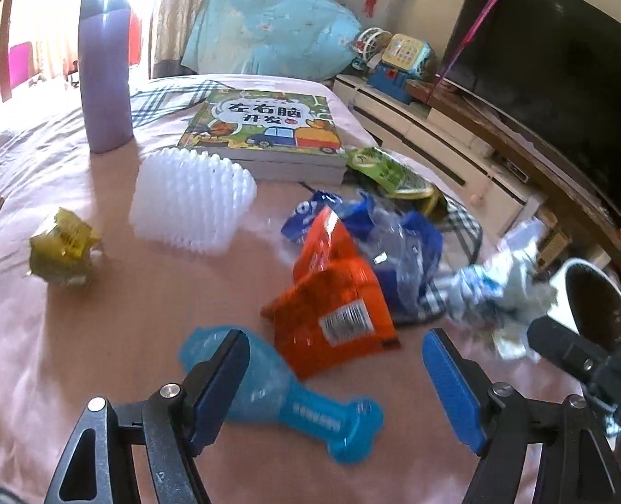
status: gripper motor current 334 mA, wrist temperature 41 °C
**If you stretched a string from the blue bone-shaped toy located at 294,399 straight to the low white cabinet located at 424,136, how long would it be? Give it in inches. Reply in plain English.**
I'd say 45.4 inches.

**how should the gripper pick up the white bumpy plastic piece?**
gently, with a light squeeze so it doesn't crush

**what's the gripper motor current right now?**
the gripper motor current is 334 mA.

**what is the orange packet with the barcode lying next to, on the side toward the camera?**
the blue rubbery-looking toy

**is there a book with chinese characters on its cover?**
yes, there is

